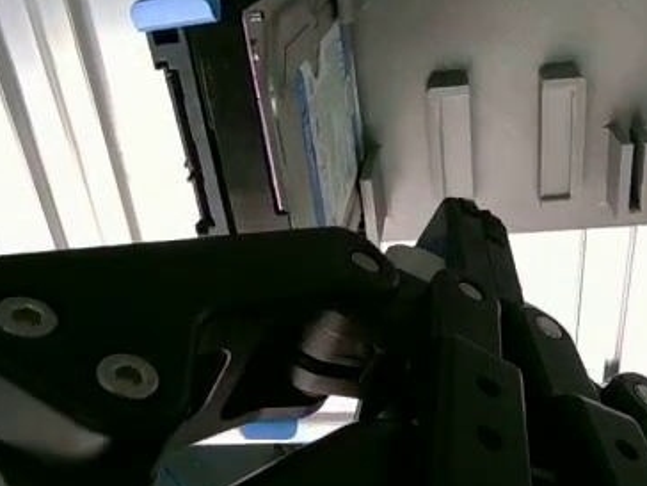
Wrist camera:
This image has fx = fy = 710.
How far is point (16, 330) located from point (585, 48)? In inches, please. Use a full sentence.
Measured point to point, point (16, 330) and point (585, 48) are 10.4 inches apart.
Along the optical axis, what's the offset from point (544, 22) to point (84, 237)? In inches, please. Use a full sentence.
Along the optical axis, point (84, 237) lies beyond point (544, 22) by 3.3 inches.
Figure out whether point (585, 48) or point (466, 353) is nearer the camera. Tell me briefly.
Depth-wise, of point (466, 353) and point (585, 48), the nearer is point (466, 353).
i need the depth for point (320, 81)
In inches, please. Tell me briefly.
The camera sees point (320, 81) at a depth of 8.8 inches.
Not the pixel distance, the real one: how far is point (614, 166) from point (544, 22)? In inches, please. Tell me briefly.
The distance of point (614, 166) from point (544, 22) is about 2.6 inches.
